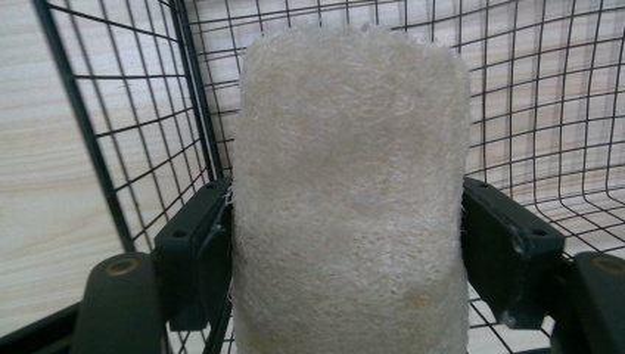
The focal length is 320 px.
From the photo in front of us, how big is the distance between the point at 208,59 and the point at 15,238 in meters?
0.135

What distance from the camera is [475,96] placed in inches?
6.20

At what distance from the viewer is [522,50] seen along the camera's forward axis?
15.2cm

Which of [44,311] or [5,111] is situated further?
[44,311]

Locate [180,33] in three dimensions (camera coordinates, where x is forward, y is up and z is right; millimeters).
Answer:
(137, 62, -57)

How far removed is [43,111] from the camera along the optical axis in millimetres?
145

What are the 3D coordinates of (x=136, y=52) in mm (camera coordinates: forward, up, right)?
(140, 55, -78)

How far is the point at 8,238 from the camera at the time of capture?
16.1cm

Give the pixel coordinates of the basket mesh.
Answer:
(199, 89)

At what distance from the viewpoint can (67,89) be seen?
6.7cm

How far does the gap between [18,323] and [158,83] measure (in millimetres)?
157

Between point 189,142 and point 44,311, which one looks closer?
point 189,142

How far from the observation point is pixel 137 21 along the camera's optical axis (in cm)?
13.6

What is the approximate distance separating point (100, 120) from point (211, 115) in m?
0.051

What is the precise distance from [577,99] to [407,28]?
0.314 feet

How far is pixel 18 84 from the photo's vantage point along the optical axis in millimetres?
141

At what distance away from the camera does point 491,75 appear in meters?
0.155
